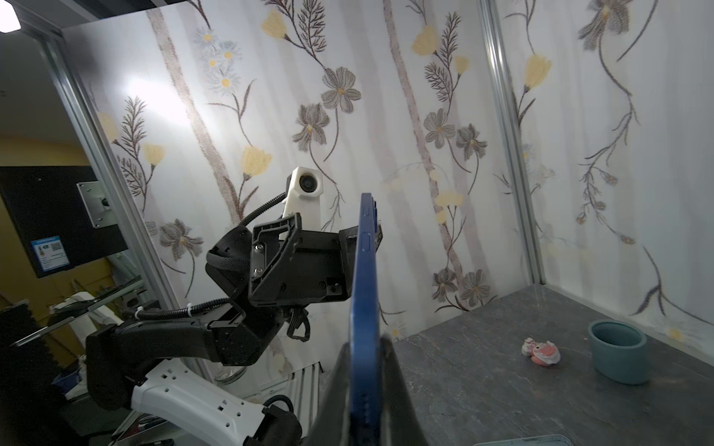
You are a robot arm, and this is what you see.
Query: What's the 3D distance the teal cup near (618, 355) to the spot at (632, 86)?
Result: roughly 0.46 m
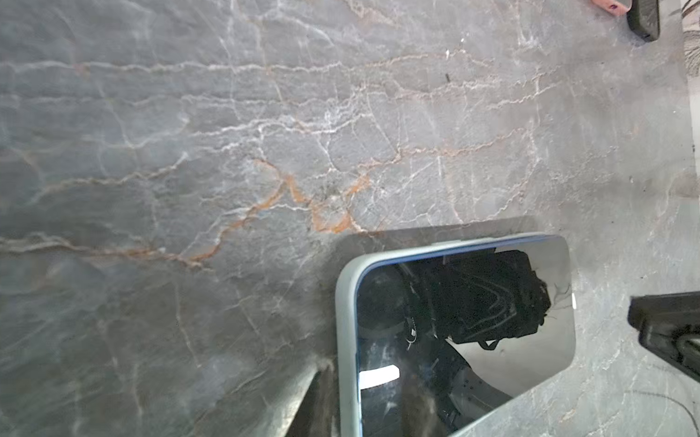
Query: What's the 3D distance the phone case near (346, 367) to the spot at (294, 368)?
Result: roughly 0.02 m
